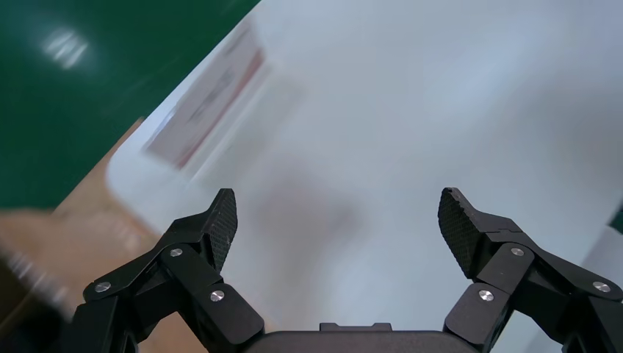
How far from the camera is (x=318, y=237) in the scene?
1.381 feet

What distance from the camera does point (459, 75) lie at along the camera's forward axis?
0.44m

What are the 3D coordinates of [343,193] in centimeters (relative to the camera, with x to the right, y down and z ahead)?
(4.2, 1.8, 42.9)

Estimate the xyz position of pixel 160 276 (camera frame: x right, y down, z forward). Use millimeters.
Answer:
(-49, 31, 102)

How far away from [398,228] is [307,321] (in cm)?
17.0

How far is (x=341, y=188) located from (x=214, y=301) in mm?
350

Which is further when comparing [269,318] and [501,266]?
[269,318]

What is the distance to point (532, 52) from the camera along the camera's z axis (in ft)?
1.47

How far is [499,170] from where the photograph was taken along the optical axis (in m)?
0.44

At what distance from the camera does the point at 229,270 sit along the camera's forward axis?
1.349ft

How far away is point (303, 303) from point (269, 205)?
13.4 cm

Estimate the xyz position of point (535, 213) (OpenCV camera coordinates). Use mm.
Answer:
(308, 46, 436)

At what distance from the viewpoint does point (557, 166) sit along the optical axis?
44.0cm

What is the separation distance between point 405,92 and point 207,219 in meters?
0.38

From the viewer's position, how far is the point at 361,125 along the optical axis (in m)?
0.44

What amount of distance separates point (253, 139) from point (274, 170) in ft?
0.17

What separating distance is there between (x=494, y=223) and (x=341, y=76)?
35.5 cm

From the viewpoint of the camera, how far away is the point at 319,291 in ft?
1.36

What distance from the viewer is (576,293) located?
9.1 cm
